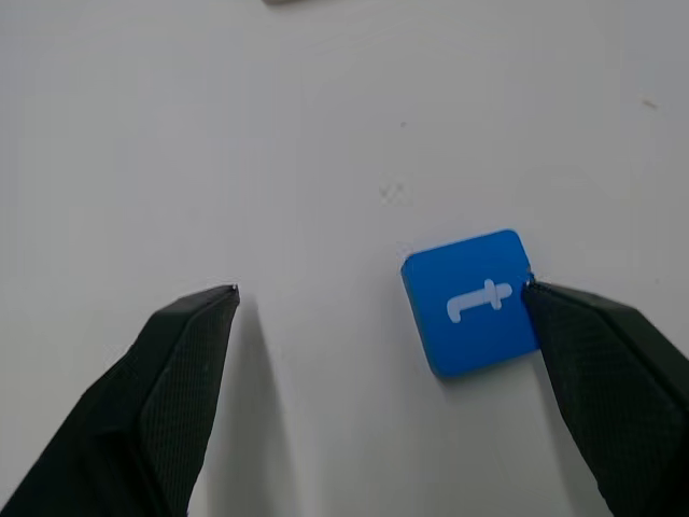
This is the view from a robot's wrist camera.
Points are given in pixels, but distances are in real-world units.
point-to-point distance pixel [465, 471]–pixel [394, 181] - 87mm.
depth at pixel [432, 394] - 115mm.
distance from camera to pixel [656, 344] - 67mm.
distance from camera to pixel [550, 354] - 90mm.
sensor-to-pixel [410, 442] distance - 112mm.
pixel [465, 471] camera depth - 109mm.
d(pixel [550, 354], pixel [432, 394]) - 36mm.
